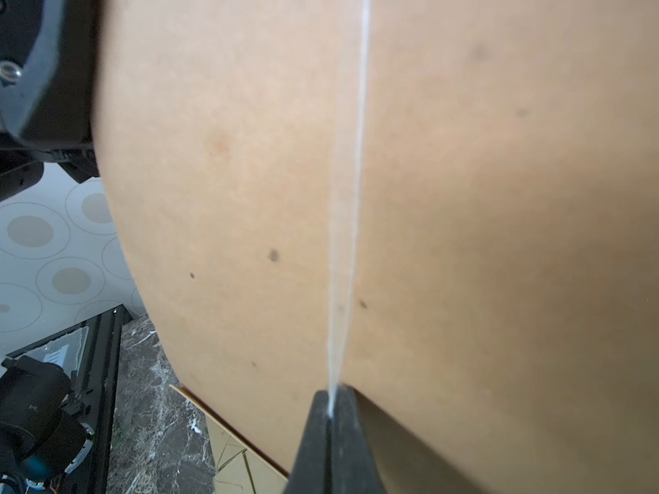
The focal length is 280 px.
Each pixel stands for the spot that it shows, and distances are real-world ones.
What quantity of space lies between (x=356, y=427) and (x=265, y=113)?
0.08 meters

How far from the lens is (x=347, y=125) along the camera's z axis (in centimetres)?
5.7

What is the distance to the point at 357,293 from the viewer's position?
0.07 m

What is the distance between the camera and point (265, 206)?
7.7 centimetres

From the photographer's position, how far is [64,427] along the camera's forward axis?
1.170ft

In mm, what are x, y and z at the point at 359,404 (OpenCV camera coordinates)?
(10, 49, 91)

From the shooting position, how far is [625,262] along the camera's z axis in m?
0.04

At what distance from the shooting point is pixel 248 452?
0.35m

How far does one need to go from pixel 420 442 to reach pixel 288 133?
9.2 cm

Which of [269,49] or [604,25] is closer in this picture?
[604,25]

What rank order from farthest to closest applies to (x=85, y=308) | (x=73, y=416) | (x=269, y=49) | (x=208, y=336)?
(x=85, y=308) > (x=73, y=416) > (x=208, y=336) > (x=269, y=49)

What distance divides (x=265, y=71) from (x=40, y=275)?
29.02 inches

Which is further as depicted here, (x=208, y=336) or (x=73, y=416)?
(x=73, y=416)

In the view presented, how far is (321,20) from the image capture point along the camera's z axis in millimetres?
52

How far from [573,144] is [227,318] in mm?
115

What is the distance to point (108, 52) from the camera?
0.08 meters

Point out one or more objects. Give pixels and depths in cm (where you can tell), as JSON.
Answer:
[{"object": "bag", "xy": [341, 272], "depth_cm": 7.3}, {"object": "white string", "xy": [346, 215]}]

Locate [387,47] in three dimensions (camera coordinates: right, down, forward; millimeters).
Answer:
(10, -32, 47)
